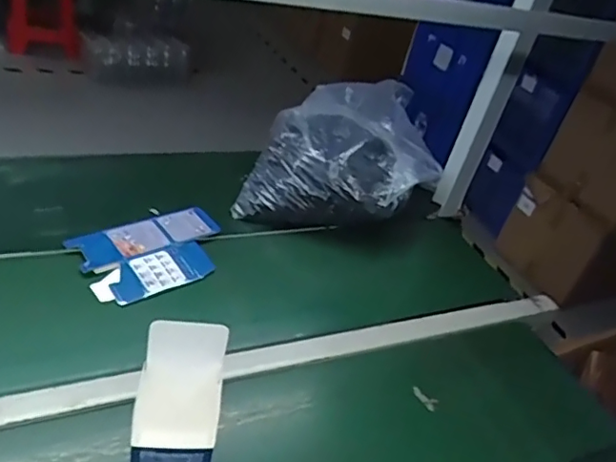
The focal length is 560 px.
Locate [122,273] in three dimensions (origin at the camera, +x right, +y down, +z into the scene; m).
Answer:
(-0.273, 0.062, 0.830)

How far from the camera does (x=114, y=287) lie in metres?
0.81

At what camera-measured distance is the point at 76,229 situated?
0.93m

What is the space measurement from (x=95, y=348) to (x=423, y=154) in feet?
2.26

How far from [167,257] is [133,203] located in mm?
153

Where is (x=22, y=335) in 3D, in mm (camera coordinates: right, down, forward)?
(-370, 135, 732)

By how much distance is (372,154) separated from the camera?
41.39 inches

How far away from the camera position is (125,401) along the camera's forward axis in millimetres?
662

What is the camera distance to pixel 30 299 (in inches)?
30.21

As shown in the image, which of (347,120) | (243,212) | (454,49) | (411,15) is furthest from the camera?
(454,49)

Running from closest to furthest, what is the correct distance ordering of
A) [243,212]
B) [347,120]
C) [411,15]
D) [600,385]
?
[411,15] < [243,212] < [347,120] < [600,385]

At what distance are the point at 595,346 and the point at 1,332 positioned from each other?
1.22 m

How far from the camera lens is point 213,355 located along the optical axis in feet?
1.95

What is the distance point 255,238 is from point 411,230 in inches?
12.97

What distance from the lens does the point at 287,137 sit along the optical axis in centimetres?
102.7

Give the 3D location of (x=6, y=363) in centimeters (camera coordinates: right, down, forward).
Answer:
(-37.7, 16.5, 70.5)

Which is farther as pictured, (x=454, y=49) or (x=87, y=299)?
(x=454, y=49)

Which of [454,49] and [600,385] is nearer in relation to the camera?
[600,385]

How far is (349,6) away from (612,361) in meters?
1.14

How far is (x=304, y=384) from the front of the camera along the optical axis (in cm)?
80.1

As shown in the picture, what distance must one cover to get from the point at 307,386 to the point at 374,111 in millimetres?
609

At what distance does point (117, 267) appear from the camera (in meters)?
0.83

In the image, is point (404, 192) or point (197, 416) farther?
point (404, 192)
